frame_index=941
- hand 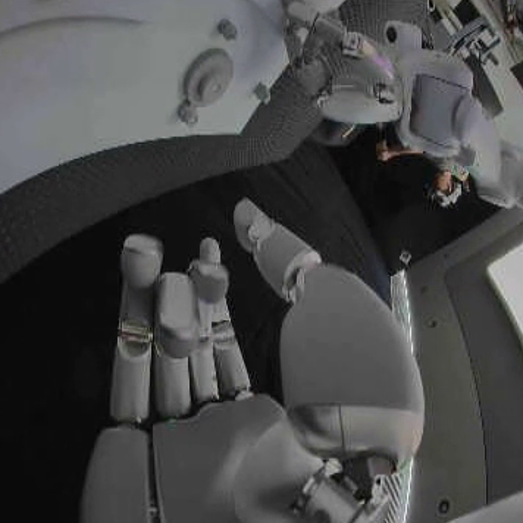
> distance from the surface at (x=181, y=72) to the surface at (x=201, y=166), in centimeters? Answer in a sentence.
Between the surface at (x=181, y=72) and the surface at (x=201, y=166), the distance is 21.6 cm.
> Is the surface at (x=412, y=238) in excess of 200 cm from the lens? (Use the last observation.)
yes
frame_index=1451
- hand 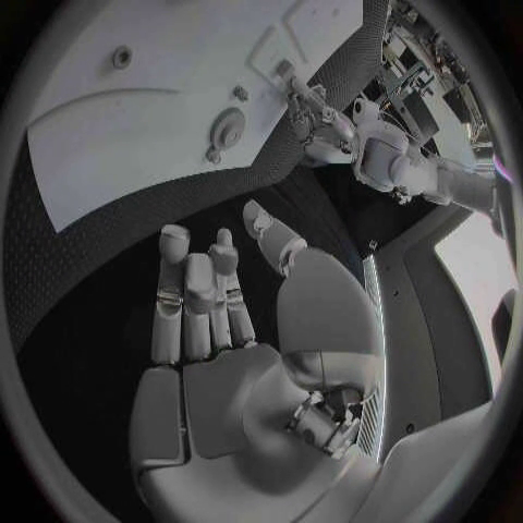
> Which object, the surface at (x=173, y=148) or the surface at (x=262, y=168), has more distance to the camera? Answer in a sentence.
Seen from the camera, of the surface at (x=173, y=148) and the surface at (x=262, y=168) the further one is the surface at (x=262, y=168).
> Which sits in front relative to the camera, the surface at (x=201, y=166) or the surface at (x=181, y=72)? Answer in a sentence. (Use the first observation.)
Weighing the surface at (x=201, y=166) against the surface at (x=181, y=72) for camera distance, the nearer is the surface at (x=181, y=72).
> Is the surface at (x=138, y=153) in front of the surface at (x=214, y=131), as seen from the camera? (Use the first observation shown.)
yes
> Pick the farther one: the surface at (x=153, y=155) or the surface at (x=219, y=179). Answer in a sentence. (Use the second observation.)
Of the surface at (x=153, y=155) and the surface at (x=219, y=179), the one sitting further away is the surface at (x=219, y=179).
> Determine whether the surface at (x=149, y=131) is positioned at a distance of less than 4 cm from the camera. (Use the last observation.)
no
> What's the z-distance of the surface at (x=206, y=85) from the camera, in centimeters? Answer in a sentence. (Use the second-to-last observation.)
The camera depth at the surface at (x=206, y=85) is 17.7 cm.
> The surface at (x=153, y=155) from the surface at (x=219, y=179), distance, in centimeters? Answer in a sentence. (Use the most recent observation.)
The Euclidean distance from the surface at (x=153, y=155) to the surface at (x=219, y=179) measures 19.0 cm.
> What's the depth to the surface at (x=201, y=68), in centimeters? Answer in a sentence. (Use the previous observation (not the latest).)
The camera is separated from the surface at (x=201, y=68) by 16.3 cm.
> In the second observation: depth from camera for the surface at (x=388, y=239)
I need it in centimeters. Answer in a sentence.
Seen from the camera, the surface at (x=388, y=239) lies at a depth of 250.1 cm.
